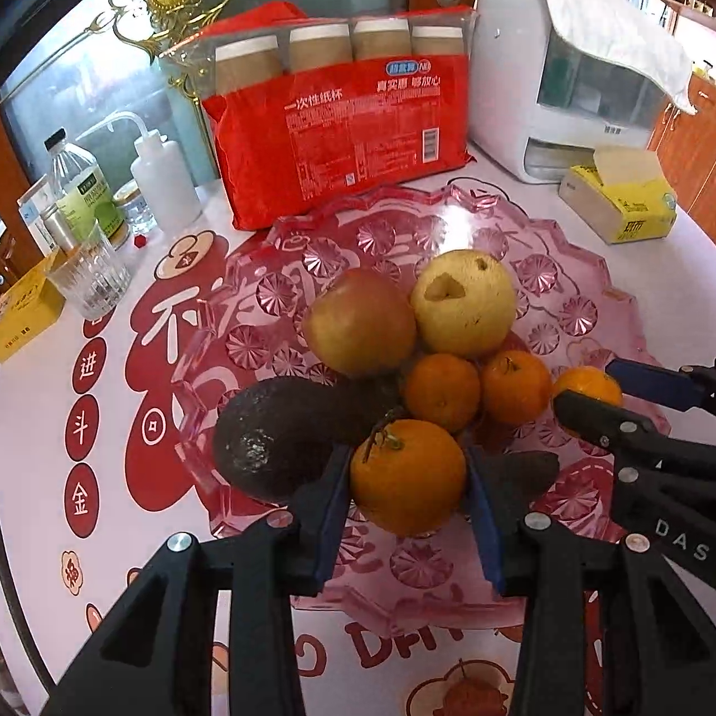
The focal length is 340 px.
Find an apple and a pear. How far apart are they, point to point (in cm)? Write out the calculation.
Apple: at (358, 322), depth ~ 17.8 cm
Pear: at (464, 303), depth ~ 19.0 cm
Difference in the image plane ~ 5.9 cm
Depth difference = 19.0 - 17.8 = 1.2 cm
Straight-line distance = sqrt(difference in the image plane**2 + depth difference**2) = sqrt(5.9**2 + 1.2**2) = 6.0 cm
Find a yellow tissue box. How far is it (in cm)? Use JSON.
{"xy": [622, 206], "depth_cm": 27.9}
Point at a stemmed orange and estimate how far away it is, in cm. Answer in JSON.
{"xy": [408, 476], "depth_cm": 9.6}
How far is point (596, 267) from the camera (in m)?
0.200
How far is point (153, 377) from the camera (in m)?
0.228
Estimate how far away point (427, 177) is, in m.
0.356
